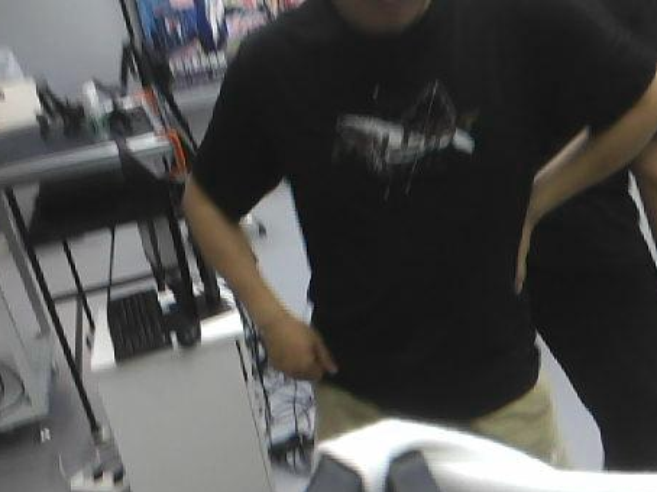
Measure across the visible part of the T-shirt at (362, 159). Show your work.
Physical size ≈ 40.6 cm
Edge pixels: (218, 104), (521, 221)
Size in pixels = √((521 - 218)² + (221 - 104)²) = 325 px
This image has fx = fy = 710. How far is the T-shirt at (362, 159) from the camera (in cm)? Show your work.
Distance from the camera = focal length × physical size / size in pixels = 710 × 40.6 / 325 = 88.7 cm
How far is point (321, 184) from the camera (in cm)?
85.1
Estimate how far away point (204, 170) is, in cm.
95.6
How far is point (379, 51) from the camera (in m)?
0.785
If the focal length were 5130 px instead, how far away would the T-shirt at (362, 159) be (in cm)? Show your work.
Distance from the camera = focal length × physical size / size in pixels = 5130 × 40.6 / 325 = 640.9 cm
